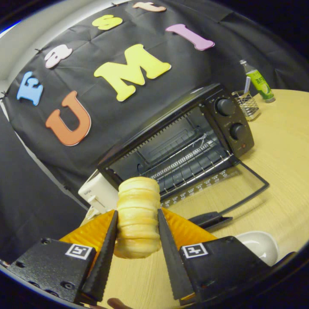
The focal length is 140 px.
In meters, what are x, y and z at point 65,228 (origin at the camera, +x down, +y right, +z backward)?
(0.519, -0.530, -0.612)

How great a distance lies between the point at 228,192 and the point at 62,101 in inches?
36.93

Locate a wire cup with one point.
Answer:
(247, 104)

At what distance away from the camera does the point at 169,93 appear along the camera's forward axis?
2.003 ft

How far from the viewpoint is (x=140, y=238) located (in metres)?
0.101

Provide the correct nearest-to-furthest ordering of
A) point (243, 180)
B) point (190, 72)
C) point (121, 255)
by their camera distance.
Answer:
1. point (121, 255)
2. point (243, 180)
3. point (190, 72)

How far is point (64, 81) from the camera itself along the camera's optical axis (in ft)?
2.064

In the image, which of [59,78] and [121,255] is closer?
[121,255]

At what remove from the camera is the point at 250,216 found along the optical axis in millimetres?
158

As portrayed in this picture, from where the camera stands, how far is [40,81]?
61.0 cm

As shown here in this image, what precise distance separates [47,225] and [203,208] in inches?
33.46

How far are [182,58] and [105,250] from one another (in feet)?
2.685

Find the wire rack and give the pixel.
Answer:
(191, 165)

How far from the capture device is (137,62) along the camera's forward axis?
0.585 meters

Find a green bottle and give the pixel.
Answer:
[259, 81]

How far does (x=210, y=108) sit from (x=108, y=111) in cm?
56.9

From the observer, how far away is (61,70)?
0.596 metres

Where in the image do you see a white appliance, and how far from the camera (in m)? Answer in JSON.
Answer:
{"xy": [98, 193], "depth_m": 0.350}

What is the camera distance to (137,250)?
9.2 cm

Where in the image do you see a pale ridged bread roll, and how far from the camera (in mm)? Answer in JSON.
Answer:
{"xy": [138, 215], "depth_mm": 122}

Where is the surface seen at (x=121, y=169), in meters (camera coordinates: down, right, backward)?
(0.041, -0.076, -0.320)

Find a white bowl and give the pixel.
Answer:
(260, 244)

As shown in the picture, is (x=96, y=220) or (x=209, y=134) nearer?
(x=96, y=220)
